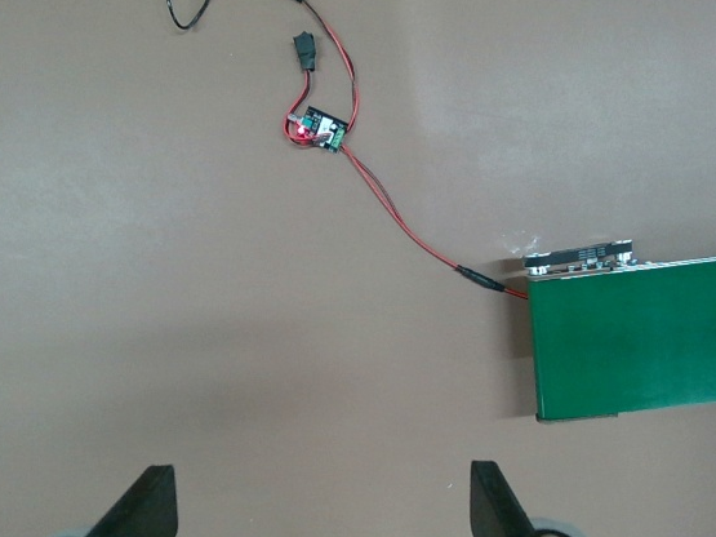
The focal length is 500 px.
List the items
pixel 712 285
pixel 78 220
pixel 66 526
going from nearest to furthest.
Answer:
pixel 712 285, pixel 78 220, pixel 66 526

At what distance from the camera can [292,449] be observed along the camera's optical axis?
0.603 m

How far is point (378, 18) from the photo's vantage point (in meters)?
0.549

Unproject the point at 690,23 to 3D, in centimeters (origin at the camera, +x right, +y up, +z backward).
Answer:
(35.5, 26.1, -53.8)

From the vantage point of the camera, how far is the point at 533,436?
592 mm

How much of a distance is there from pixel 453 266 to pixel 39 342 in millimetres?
505

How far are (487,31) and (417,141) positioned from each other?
0.137 meters

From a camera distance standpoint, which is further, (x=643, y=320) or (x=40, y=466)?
(x=40, y=466)

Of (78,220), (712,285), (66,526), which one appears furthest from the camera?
(66,526)

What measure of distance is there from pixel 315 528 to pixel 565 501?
1.020 ft

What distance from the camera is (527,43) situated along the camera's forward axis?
1.793ft

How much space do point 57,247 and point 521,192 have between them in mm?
542

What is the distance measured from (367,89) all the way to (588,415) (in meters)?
0.421

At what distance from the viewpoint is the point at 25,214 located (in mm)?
583

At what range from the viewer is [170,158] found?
0.572 metres

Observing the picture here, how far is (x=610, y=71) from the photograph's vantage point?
1.794 ft

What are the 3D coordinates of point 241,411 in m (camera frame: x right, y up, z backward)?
(-0.141, -0.173, -0.600)

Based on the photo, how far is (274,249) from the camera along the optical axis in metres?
0.580

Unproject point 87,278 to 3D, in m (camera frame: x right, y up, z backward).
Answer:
(-0.321, -0.012, -0.589)

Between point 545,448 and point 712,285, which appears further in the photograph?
point 545,448

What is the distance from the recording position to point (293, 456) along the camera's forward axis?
0.604 meters

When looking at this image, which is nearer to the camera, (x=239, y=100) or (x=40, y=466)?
(x=239, y=100)

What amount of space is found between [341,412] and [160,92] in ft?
1.388
